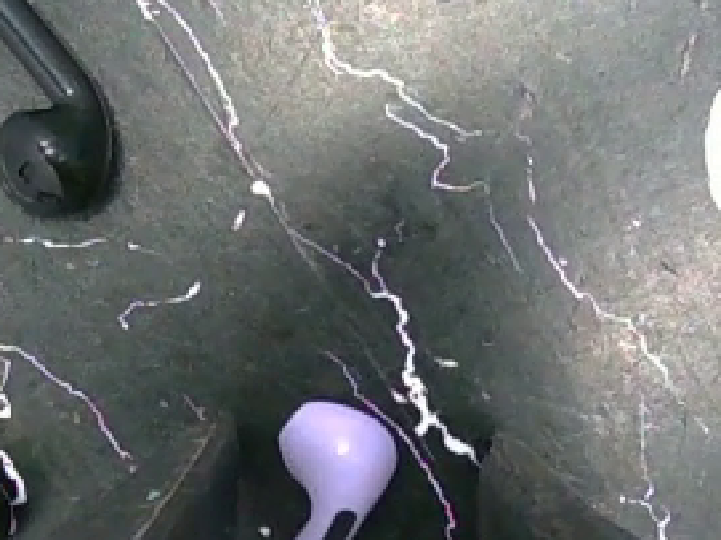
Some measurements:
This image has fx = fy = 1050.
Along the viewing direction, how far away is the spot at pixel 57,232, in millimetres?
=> 149 mm
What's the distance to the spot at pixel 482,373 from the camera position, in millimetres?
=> 149 mm
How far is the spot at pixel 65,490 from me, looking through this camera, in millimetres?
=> 154 mm
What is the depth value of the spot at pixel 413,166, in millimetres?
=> 146 mm
